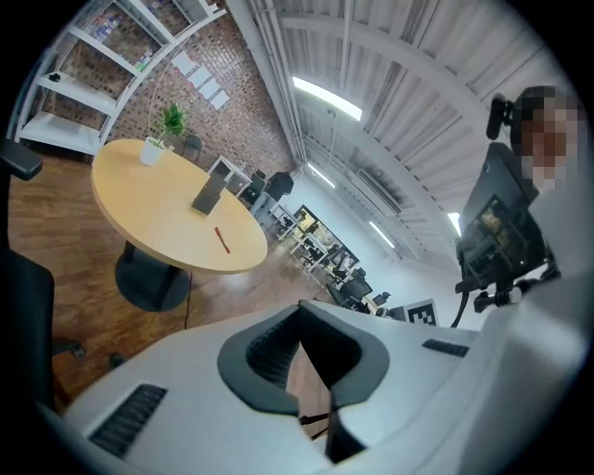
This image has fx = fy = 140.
[INFO] nearer of the holder at (209,193) and the surface at (207,151): the holder at (209,193)
[INFO] the marker at (220,237) depth from viewpoint: 0.50 metres
[INFO] farther from camera (the surface at (217,192) vs the surface at (379,182)): the surface at (379,182)
[INFO] the surface at (287,254) depth: 3.52 metres
